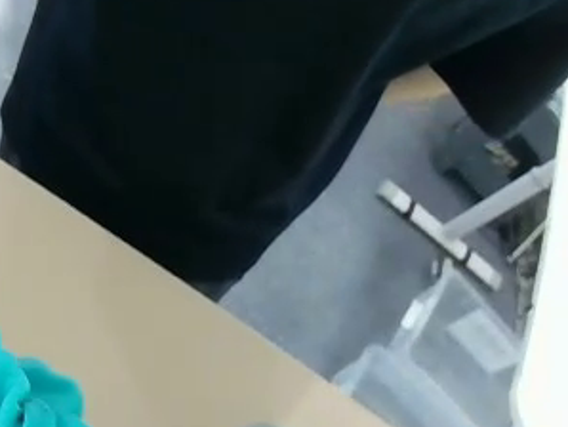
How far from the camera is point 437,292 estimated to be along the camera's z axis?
1.786 meters

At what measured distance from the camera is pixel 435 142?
236.6 centimetres

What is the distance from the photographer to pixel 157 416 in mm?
536

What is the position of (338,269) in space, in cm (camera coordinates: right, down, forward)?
(14.8, 14.9, 187.0)

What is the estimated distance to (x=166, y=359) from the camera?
1.851 ft

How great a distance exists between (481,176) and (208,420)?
6.228ft

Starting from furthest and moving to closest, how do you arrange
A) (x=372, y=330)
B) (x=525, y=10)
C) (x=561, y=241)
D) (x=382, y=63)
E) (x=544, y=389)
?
(x=372, y=330) → (x=561, y=241) → (x=544, y=389) → (x=382, y=63) → (x=525, y=10)

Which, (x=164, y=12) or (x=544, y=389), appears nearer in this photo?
(x=164, y=12)

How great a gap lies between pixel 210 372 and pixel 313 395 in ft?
0.342

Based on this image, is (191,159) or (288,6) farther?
(191,159)

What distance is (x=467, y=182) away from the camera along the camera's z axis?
7.642 feet

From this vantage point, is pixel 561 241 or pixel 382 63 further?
pixel 561 241

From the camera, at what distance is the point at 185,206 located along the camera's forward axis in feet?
2.052

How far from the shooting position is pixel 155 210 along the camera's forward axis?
0.640 m

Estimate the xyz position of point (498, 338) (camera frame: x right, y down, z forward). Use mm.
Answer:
(622, 336, 1905)

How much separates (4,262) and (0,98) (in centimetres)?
120.3

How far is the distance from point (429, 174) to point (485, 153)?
198 mm

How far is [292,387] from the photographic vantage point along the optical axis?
0.613m

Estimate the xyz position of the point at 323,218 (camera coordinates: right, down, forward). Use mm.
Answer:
(109, 12, 1929)

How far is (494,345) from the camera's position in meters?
1.922

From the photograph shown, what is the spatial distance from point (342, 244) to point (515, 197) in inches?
20.78

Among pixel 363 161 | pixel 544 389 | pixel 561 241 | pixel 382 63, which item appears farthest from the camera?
pixel 363 161

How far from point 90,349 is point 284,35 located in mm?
288
